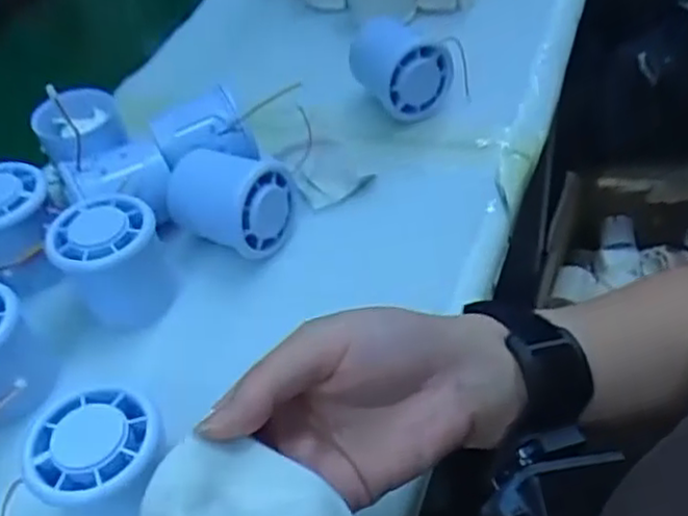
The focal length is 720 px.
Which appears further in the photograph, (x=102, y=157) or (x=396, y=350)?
(x=102, y=157)

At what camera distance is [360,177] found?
46.8cm

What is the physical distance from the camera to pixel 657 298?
344 mm

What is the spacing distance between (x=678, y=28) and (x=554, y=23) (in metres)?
0.393

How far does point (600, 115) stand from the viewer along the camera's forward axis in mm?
908

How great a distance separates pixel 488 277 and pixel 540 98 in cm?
15.9

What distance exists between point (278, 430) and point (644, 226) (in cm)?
97.5

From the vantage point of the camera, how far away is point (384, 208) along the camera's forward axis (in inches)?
18.45

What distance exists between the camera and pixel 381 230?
0.468m

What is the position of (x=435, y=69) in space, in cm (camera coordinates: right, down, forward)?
(6.4, -13.0, 50.4)

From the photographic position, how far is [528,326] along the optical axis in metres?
0.295

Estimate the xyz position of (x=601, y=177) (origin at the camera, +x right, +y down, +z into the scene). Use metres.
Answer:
(0.338, -0.106, 0.935)

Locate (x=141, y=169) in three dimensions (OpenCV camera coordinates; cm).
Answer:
(-11.9, -5.2, 43.6)

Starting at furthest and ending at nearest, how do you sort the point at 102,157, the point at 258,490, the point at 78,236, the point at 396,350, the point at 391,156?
the point at 391,156 → the point at 102,157 → the point at 78,236 → the point at 396,350 → the point at 258,490

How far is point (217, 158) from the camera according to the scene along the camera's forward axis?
1.436 ft

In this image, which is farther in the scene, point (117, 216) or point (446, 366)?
point (117, 216)

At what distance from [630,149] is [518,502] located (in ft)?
2.534

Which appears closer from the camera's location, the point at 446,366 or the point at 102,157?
the point at 446,366

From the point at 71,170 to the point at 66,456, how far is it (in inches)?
7.44

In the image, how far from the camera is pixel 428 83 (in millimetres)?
504

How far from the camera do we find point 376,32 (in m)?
0.527

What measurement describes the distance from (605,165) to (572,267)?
148mm

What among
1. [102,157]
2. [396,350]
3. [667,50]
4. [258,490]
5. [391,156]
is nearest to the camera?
[258,490]
